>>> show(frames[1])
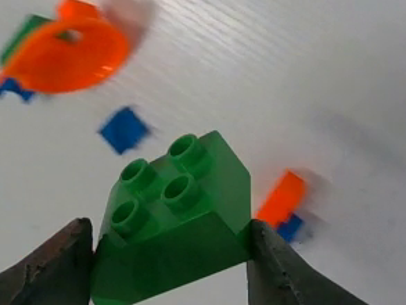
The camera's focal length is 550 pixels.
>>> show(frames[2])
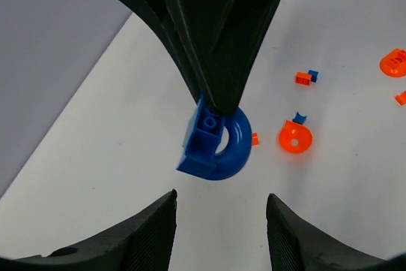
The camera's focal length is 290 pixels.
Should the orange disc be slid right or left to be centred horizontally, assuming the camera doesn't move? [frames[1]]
right
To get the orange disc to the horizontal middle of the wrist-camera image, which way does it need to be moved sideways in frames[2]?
left
